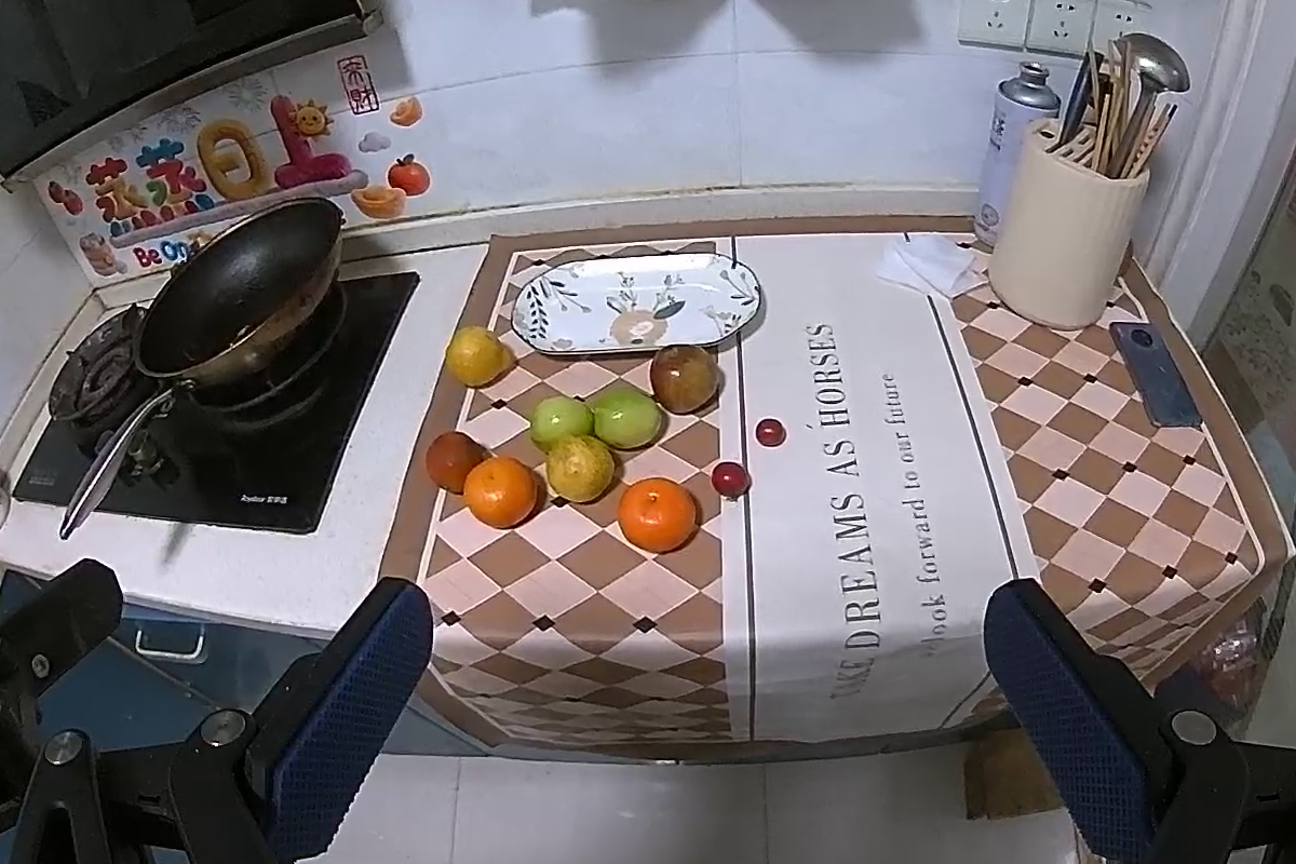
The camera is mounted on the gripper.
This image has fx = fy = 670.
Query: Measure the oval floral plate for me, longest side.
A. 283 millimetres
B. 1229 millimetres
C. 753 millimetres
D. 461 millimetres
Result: A
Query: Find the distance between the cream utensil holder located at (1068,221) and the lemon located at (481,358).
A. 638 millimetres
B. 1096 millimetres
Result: A
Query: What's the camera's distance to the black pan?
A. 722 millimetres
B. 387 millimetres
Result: A
